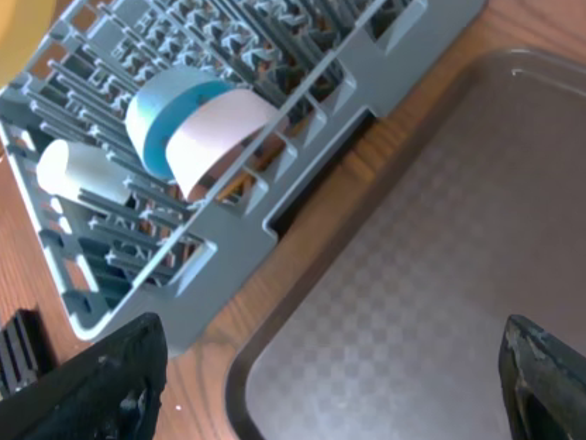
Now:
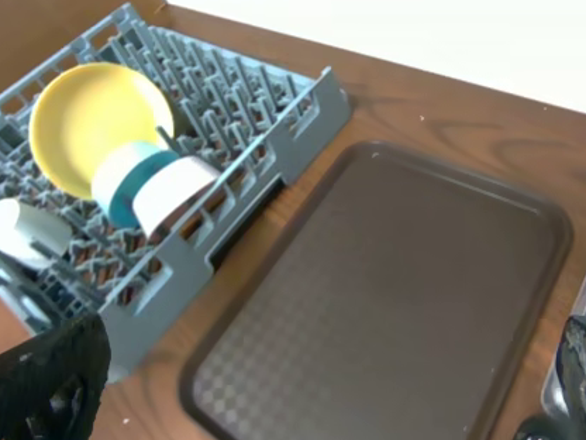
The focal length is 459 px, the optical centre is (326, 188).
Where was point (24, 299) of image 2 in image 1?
[78, 259]
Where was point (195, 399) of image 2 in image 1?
[246, 405]
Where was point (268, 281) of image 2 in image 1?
[342, 261]
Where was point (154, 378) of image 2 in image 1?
[207, 362]
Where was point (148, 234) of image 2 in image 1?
[189, 193]
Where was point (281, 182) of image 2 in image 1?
[369, 116]
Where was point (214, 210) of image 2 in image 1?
[268, 167]
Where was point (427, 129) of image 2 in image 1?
out of view
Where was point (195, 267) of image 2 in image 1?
[247, 237]
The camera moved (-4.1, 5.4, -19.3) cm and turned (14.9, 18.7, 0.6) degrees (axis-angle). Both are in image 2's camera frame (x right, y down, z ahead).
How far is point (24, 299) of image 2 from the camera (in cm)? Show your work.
Match in image 1: (78, 259)
Lens distortion: small
Without the rotation = (78, 259) rotated by (-14.9, -18.7, -0.6) degrees = (-209, 440)
Disparity in x = -209 - 24 = -233 px
Pixels from centre = -209 - 326 = -535 px
Depth = (focal length * move right - pixels from centre * move ahead) / disparity = (459 * (-4.1) - (-535) * (-19.3)) / (-233) = (-1881.9 - 10325.5) / (-233) = -12207.4 / (-233) = 52.4 cm
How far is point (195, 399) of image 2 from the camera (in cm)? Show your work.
Match in image 1: (246, 405)
Lens distortion: small
Without the rotation = (246, 405) rotated by (-14.9, -18.7, -0.6) degrees = (43, 626)
Disparity in y = 626 - 399 = 227 px
Pixels from centre = 626 - 188 = 438 px
Depth = (focal length * move down - pixels from centre * move ahead) / disparity = (459 * 5.4 - 438 * (-19.3)) / 227 = (2478.6 - (-8453.4)) / 227 = 10932 / 227 = 48.2 cm
